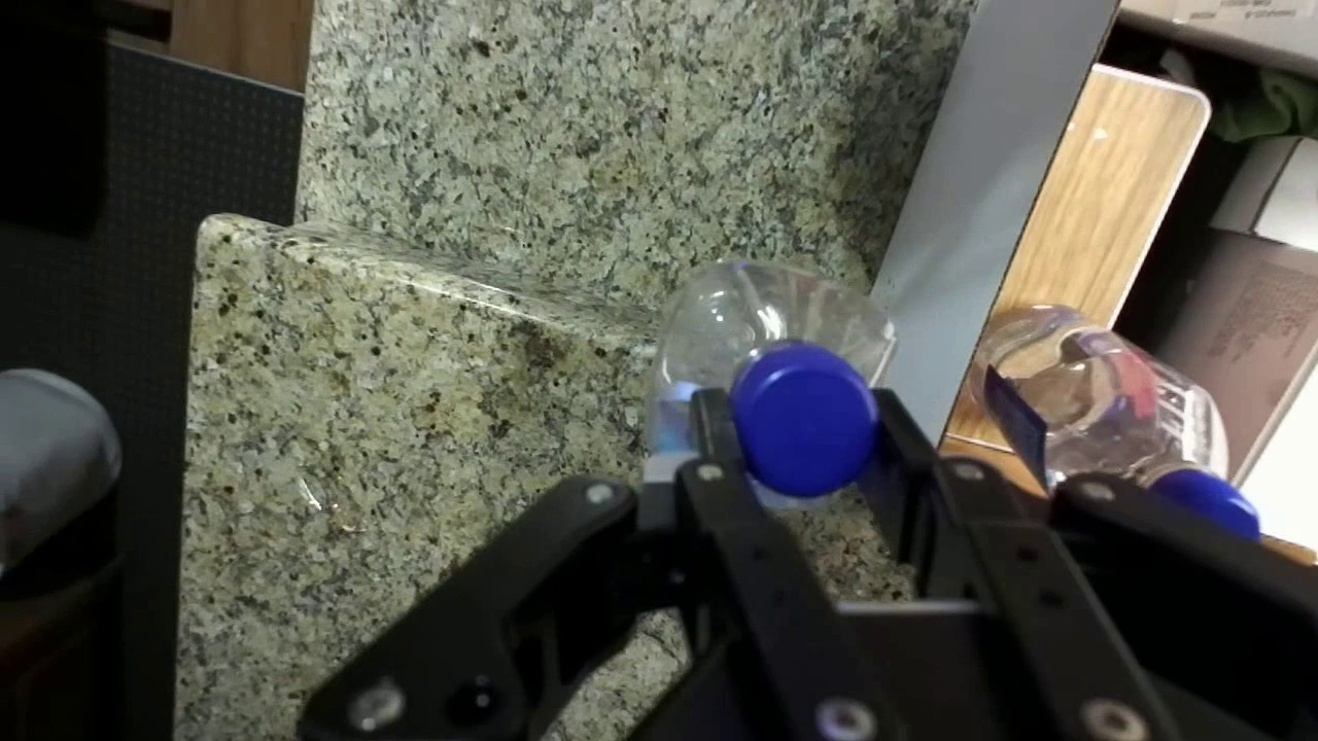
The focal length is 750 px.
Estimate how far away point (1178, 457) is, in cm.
28.7
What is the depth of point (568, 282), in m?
0.605
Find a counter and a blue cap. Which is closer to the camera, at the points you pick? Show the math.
Counter: at (412, 432), depth: about 52.9 cm
Blue cap: at (805, 432), depth: about 15.5 cm
Comparison: 15.5 < 52.9
Closer: blue cap
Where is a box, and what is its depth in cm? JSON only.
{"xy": [978, 195], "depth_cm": 38.3}
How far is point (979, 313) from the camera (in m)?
0.333
